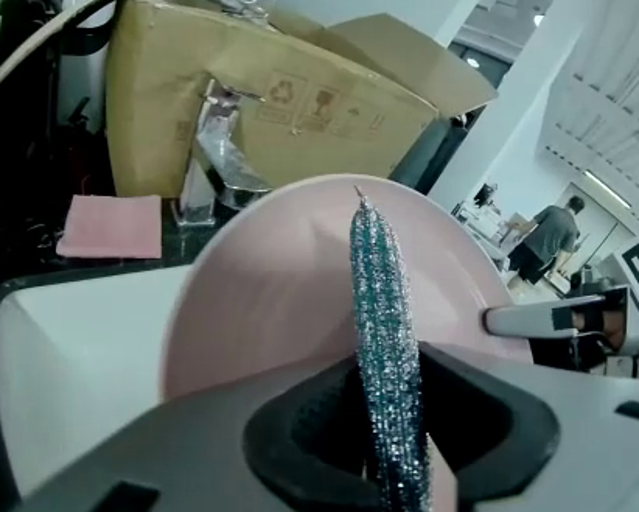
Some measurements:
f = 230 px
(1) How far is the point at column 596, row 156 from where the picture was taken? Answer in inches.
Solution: 74.1in
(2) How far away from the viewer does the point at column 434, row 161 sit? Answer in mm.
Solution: 1328mm
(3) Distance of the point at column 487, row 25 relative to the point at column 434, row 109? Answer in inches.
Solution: 192.8in
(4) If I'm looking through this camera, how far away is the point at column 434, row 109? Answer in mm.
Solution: 394mm
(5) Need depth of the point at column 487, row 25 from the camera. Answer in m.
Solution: 2.238m
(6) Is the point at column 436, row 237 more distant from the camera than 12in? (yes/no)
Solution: no
